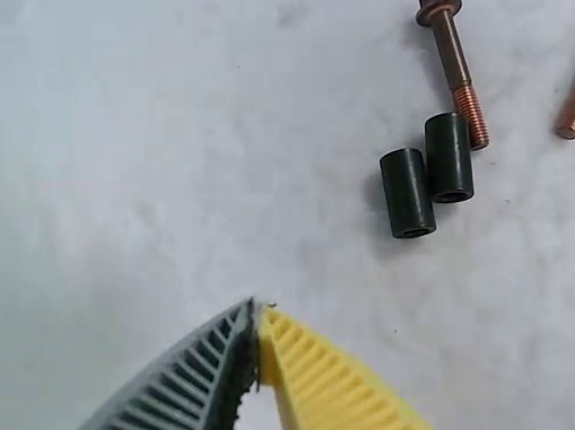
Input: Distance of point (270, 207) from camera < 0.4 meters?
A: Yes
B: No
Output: A
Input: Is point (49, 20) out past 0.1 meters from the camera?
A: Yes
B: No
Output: A
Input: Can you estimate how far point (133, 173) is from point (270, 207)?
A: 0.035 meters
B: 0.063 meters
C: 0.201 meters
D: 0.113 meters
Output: B
